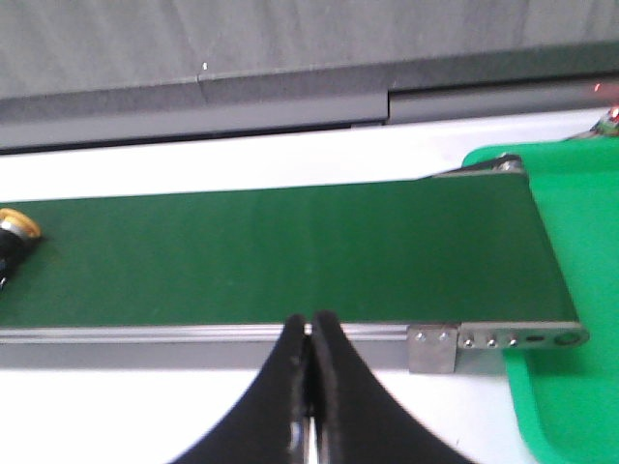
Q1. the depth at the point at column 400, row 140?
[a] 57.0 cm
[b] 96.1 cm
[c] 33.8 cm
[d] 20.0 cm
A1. a

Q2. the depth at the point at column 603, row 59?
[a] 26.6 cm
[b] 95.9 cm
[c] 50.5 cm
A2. c

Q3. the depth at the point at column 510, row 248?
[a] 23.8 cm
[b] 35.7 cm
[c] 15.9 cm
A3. b

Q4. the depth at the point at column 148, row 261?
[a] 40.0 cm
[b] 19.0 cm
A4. a

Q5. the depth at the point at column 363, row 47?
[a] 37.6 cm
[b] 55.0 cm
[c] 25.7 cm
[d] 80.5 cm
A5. b

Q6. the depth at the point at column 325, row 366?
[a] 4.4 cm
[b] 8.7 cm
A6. b

